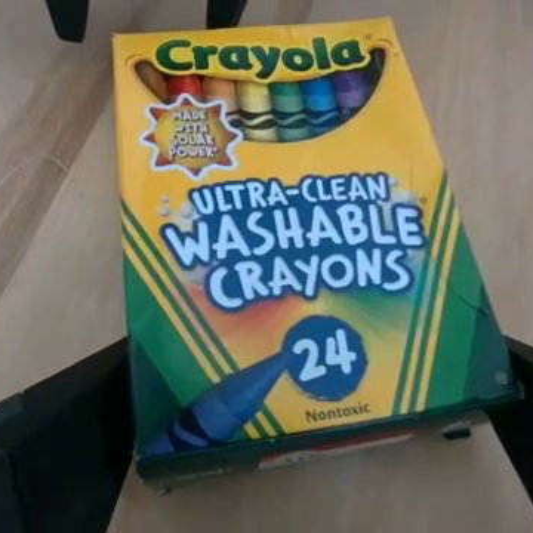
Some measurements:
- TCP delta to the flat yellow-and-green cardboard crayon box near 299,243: 0.4cm left, 2.6cm up, 0.3cm back
